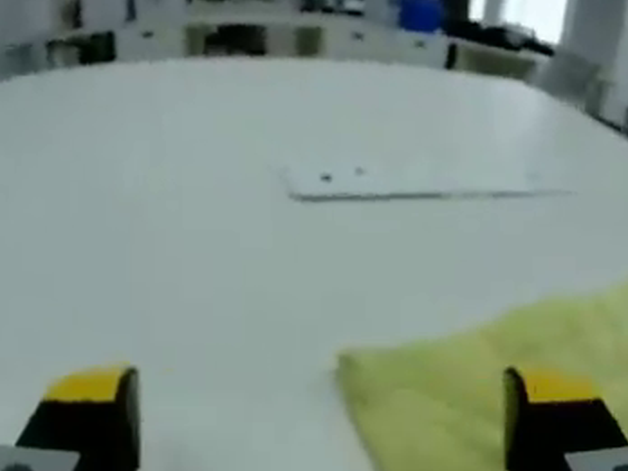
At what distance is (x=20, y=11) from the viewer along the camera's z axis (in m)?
1.432

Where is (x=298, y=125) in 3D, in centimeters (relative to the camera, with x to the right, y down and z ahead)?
(-1.8, -12.7, 43.0)

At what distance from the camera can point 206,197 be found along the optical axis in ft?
0.938

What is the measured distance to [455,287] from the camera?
221 millimetres

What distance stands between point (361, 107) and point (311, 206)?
28.2cm

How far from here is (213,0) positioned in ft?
15.125

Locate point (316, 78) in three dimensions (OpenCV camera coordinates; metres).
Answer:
(0.004, -0.277, 0.641)

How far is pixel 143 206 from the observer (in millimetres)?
270

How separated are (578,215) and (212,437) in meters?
0.357

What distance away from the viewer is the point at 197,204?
0.911ft

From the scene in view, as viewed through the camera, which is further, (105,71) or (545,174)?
(105,71)

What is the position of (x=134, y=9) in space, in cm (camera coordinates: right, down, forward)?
(-100.2, -122.7, 168.3)

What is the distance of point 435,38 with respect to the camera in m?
2.081

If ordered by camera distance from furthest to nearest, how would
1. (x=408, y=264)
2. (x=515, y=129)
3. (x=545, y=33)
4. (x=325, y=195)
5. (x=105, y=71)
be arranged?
(x=545, y=33) → (x=105, y=71) → (x=515, y=129) → (x=325, y=195) → (x=408, y=264)

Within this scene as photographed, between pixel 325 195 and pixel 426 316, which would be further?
pixel 325 195

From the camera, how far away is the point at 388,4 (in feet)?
7.669

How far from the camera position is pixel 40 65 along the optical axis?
1.815m

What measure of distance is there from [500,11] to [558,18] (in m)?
1.178

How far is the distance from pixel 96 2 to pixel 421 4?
1994 millimetres

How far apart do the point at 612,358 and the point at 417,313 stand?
12.7cm

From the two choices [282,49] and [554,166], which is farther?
[282,49]

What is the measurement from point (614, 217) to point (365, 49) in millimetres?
2014

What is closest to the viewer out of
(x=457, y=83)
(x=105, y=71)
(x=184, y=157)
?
(x=184, y=157)
